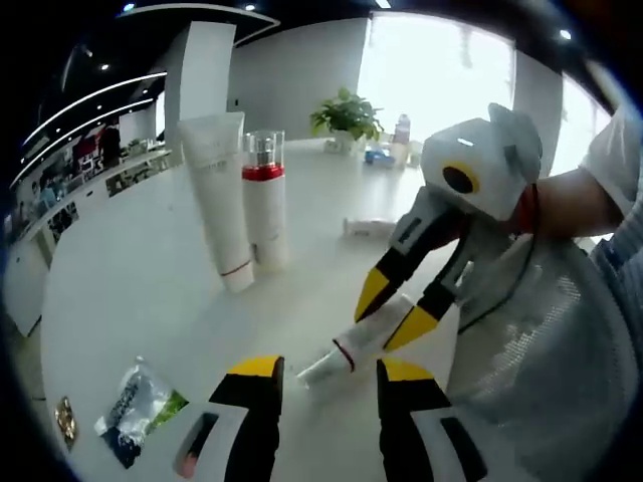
1. How much distance separates the camera from the surface at (453, 157)? Round it.
About 0.10 m.
2. quick q: the surface at (280, 294) under 0.6 m from the cam?
Yes.
3. Measure the surface at (264, 126) to the surface at (197, 186), straight line. Round it.
About 3.01 m.
4. what is distance between the surface at (263, 159) and the surface at (453, 157)
Round it.
About 0.17 m.
5. Range to the surface at (263, 159)? Round it.
About 0.18 m.
6. Distance of the surface at (197, 186) from the lens? Round it.
About 0.14 m.
